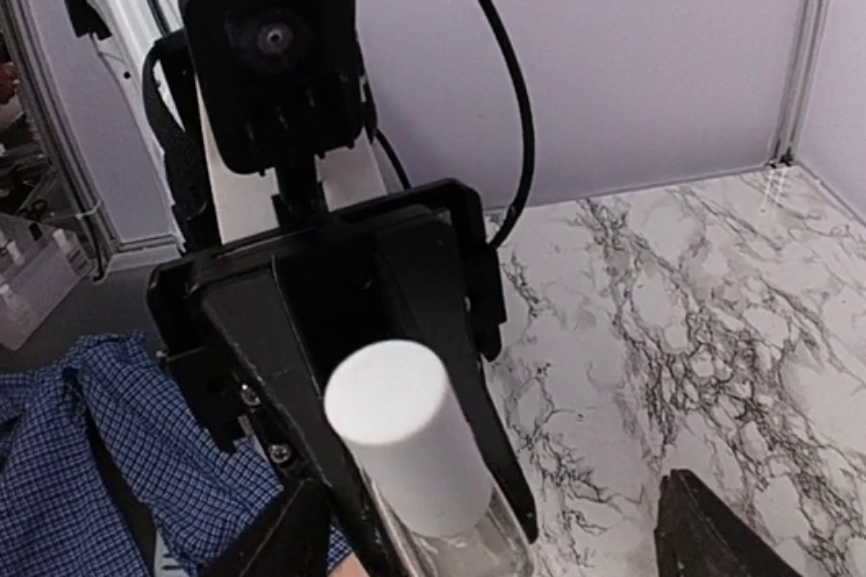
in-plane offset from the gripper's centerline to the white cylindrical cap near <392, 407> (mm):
left: 12, then up: 41
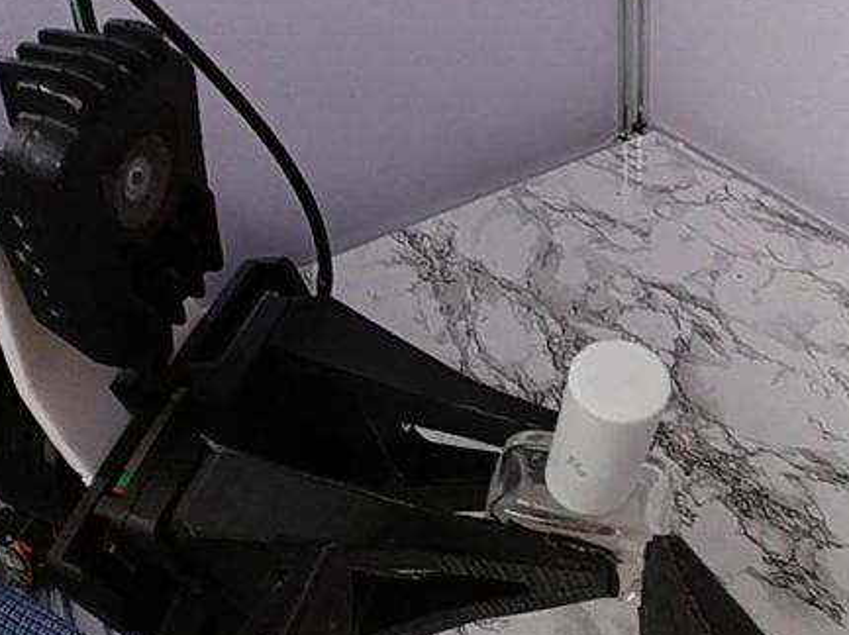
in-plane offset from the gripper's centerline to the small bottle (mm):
right: 15, then up: 7
